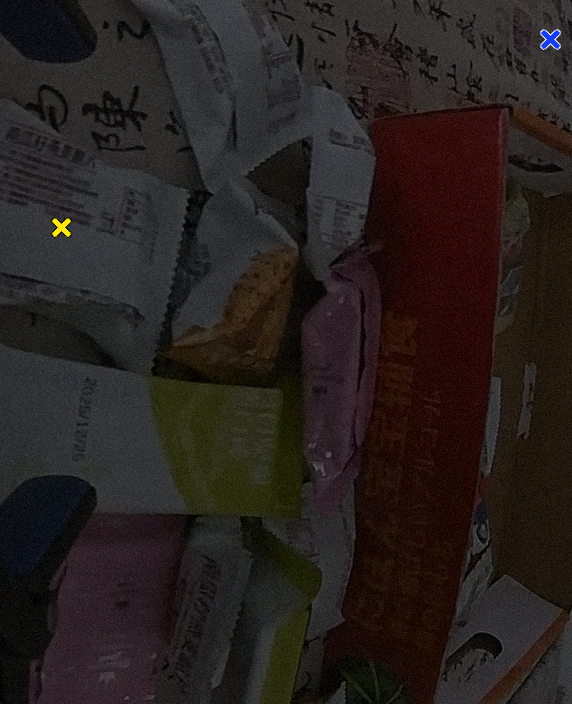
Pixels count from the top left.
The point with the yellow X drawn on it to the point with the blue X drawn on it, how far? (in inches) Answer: 17.8 in
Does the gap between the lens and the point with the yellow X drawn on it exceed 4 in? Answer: yes
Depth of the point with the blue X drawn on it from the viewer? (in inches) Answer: 17.7 in
